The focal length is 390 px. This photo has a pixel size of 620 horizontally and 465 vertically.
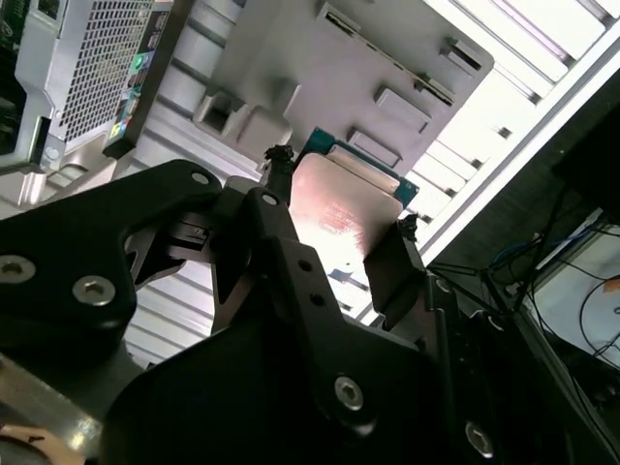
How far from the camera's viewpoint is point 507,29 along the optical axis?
340 millimetres

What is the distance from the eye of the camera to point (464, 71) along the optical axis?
1.153 feet

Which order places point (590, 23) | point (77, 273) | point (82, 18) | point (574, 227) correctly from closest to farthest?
point (77, 273), point (82, 18), point (590, 23), point (574, 227)

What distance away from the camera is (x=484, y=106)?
1.227 feet

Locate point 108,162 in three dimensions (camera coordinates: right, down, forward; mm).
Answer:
(-184, -63, 352)

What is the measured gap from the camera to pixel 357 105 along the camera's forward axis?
0.37 m

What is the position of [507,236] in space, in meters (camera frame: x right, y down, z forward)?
(0.726, 0.022, 1.395)

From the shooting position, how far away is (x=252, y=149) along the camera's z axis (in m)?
0.26

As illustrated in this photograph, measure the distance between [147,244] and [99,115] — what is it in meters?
0.27

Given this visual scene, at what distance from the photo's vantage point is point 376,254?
151 mm

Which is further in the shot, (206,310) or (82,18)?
(206,310)

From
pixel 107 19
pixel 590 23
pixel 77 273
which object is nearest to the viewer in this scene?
pixel 77 273

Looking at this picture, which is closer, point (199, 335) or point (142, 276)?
point (142, 276)

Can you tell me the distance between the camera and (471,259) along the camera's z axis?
1450 millimetres

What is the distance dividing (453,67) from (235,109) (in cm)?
20.4

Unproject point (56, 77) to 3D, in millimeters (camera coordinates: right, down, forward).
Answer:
(-146, -89, 220)

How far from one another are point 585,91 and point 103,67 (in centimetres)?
42.0

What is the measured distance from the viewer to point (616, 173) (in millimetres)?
1110

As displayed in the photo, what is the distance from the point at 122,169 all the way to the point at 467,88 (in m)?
0.35

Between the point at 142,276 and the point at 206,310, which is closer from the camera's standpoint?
the point at 142,276

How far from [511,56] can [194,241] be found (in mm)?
368

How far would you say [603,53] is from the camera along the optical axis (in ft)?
1.14
